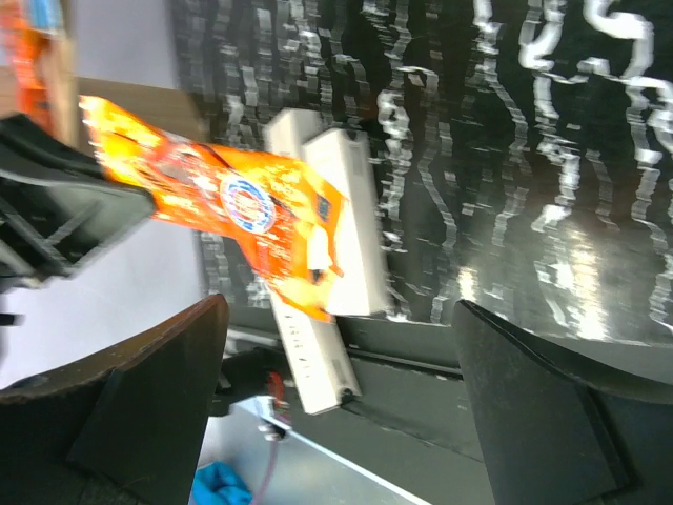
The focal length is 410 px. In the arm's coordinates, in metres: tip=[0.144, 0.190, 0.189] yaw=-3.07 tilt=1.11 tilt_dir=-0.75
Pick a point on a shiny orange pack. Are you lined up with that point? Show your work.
Shiny orange pack: at (265, 200)
Going straight down, the gripper lands at: (570, 261)
Gap right in the image: about -0.038 m
Gap up in the image: about 0.039 m
Image right, in the arm's axes = (cos(yaw), sin(yaw)) = (cos(-3.07), sin(-3.07)) = (-0.997, -0.072)
Image up, in the arm's axes = (-sin(yaw), cos(yaw)) = (0.072, -0.997)
Move = gap right * image right + gap up * image up = -0.038 * (-0.997, -0.072) + 0.039 * (0.072, -0.997) = (0.041, -0.036) m
New position = tip + move = (0.144, 0.190) + (0.041, -0.036) = (0.185, 0.154) m
Distance to move = sqrt(0.041^2 + (-0.036)^2) = 0.055 m
Lined up (within 0.02 m)? 0.055 >= 0.02, so no
